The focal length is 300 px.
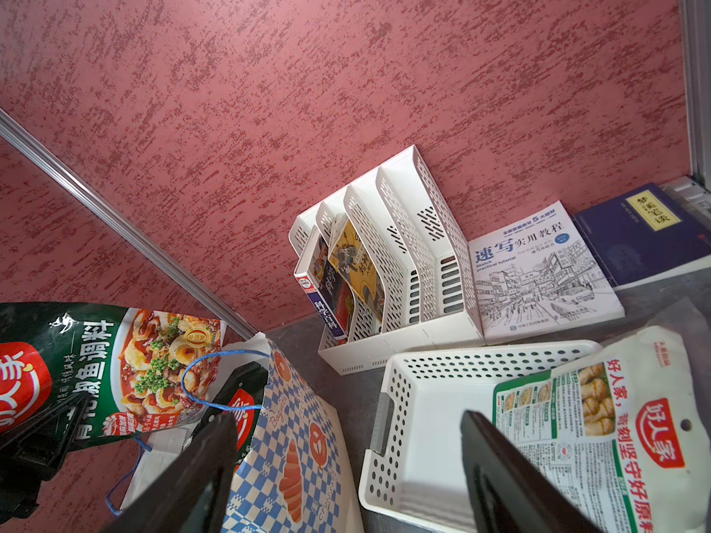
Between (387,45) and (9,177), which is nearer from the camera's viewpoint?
(387,45)

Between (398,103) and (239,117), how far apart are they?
12.68 inches

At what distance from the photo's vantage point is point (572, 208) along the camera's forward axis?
0.619 metres

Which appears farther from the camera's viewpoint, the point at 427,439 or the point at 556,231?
the point at 556,231

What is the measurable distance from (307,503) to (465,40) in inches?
25.36

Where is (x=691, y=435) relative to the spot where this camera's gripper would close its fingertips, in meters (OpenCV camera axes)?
(0.257, 0.070, 0.143)

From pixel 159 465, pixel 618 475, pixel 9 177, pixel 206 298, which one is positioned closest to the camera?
pixel 618 475

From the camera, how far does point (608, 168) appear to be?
56.2 cm

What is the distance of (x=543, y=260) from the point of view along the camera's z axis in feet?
1.828

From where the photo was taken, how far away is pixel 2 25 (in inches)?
21.75

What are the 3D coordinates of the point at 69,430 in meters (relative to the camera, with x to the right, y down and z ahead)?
(-0.332, 0.177, 0.337)

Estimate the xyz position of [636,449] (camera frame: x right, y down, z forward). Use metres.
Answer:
(0.242, 0.147, 0.271)

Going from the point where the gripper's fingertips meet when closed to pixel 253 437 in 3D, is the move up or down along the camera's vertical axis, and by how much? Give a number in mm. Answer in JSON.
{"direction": "down", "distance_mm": 120}

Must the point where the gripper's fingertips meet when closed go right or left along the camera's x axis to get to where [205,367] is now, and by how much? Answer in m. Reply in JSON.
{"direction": "left", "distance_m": 0.197}

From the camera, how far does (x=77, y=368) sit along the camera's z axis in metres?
0.328

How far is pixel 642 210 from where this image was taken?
514mm

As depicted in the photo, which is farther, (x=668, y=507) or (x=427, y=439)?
(x=427, y=439)

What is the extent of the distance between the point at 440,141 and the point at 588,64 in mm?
234

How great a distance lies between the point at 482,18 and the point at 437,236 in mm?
380

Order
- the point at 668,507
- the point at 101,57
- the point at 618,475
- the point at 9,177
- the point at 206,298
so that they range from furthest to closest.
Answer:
the point at 206,298
the point at 9,177
the point at 101,57
the point at 618,475
the point at 668,507

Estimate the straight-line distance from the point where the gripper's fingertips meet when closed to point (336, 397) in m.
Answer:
0.598

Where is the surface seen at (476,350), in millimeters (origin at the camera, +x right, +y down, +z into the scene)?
(175, 113, 444)

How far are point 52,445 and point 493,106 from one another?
0.764m

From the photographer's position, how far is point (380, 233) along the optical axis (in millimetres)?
714

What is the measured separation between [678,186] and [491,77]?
0.374m

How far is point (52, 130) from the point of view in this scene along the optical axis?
0.688 metres

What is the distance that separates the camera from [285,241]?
2.627 ft
